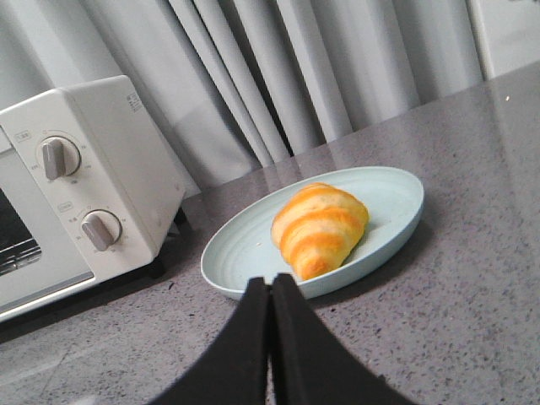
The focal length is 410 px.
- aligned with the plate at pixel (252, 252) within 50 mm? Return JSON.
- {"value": false}
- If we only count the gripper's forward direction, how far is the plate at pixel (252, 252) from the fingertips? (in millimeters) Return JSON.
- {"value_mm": 253}
